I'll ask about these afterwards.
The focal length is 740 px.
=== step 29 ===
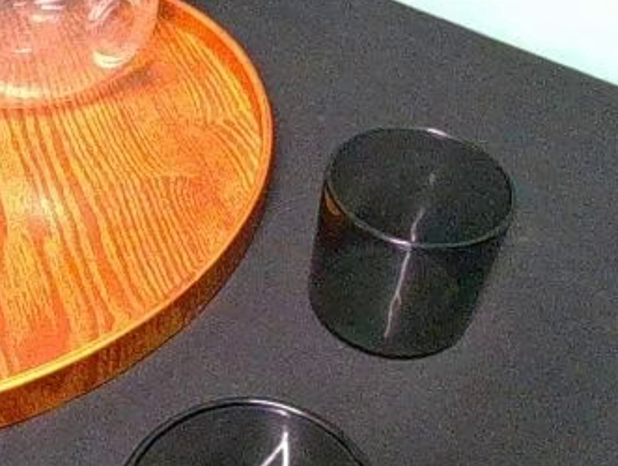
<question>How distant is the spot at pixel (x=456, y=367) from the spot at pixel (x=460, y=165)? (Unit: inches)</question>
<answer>3 in or so.</answer>
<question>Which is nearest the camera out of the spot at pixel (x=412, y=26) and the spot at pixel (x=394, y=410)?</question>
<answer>It looks like the spot at pixel (x=394, y=410) is nearer.</answer>
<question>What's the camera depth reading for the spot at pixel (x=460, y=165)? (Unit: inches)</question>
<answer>Around 11 in.</answer>
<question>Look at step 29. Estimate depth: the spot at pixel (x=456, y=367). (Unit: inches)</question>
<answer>11 in, roughly.</answer>
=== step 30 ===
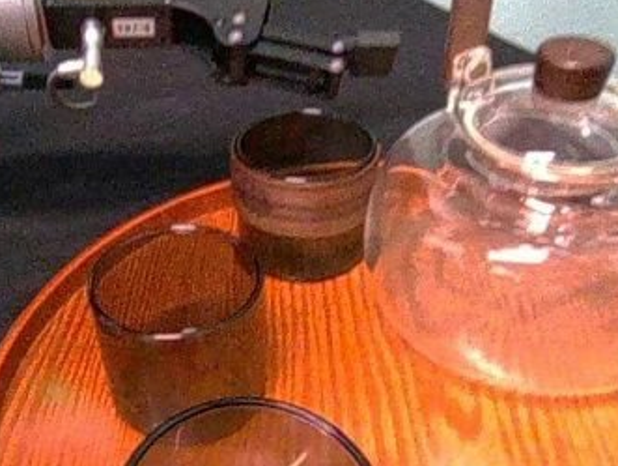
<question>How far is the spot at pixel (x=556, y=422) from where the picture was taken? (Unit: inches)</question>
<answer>Maybe 11 in.</answer>
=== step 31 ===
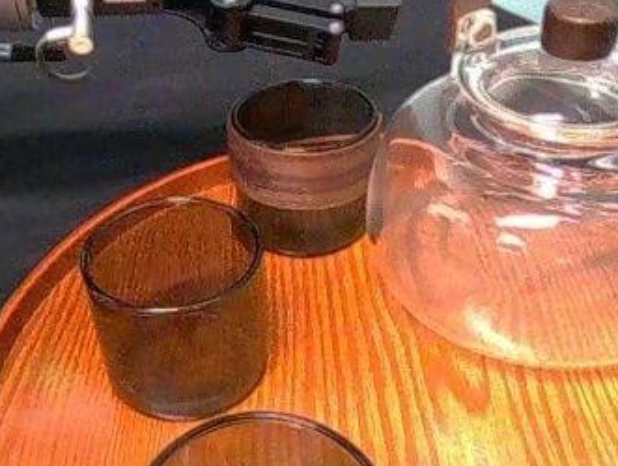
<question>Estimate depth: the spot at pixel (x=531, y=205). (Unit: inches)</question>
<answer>The camera is 10 in from the spot at pixel (x=531, y=205).</answer>
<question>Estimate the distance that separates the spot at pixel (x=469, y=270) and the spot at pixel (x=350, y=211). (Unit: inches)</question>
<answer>Best guess: 3 in.</answer>
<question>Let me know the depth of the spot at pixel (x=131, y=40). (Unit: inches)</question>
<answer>Depth: 23 in.</answer>
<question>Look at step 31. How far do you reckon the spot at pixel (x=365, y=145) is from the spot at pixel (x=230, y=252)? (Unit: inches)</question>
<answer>It comes to 3 in.</answer>
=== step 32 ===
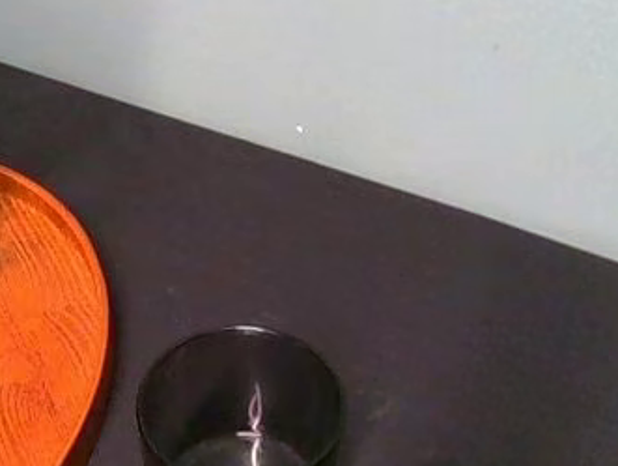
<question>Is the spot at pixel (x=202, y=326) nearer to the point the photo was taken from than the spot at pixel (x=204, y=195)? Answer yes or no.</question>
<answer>Yes</answer>
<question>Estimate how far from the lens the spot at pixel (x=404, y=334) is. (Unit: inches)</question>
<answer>13 in or so.</answer>
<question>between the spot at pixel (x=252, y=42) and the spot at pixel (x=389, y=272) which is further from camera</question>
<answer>Looks like the spot at pixel (x=252, y=42).</answer>
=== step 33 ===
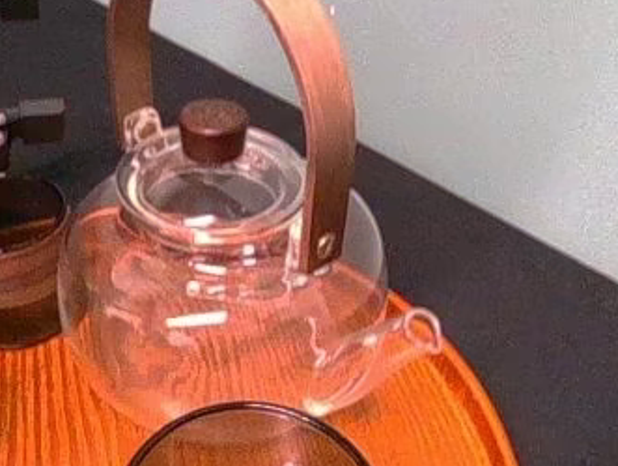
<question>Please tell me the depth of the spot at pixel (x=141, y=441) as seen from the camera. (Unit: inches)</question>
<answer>12 in from the camera.</answer>
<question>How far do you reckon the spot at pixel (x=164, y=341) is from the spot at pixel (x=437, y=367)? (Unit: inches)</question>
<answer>Around 5 in.</answer>
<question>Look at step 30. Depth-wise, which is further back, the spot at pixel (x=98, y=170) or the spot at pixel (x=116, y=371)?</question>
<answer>The spot at pixel (x=98, y=170) is the farther one.</answer>
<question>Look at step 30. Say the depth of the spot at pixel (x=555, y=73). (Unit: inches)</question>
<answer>Around 11 in.</answer>
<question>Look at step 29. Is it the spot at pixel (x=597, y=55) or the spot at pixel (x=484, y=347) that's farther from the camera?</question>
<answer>The farther one is the spot at pixel (x=597, y=55).</answer>
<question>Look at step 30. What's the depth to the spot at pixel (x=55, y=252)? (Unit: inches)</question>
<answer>15 in or so.</answer>
